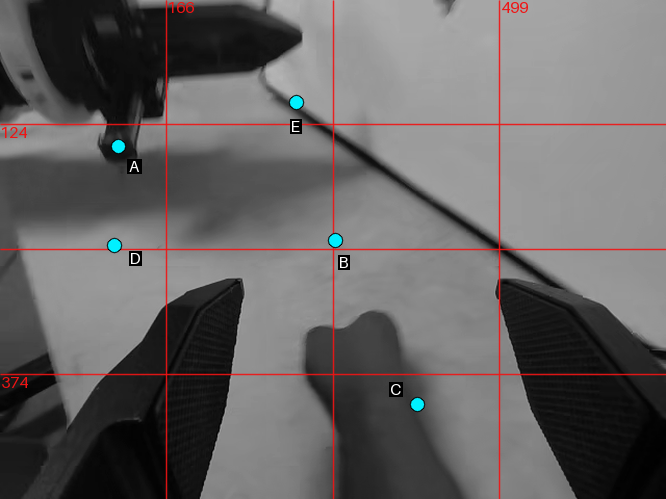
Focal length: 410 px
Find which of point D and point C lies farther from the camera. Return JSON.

{"result": "point D"}

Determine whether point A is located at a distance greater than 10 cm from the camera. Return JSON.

{"result": true}

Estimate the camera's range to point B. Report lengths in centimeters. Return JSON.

{"result_cm": 21.7}

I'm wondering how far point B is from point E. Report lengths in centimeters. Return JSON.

{"result_cm": 14.0}

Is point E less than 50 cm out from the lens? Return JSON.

{"result": true}

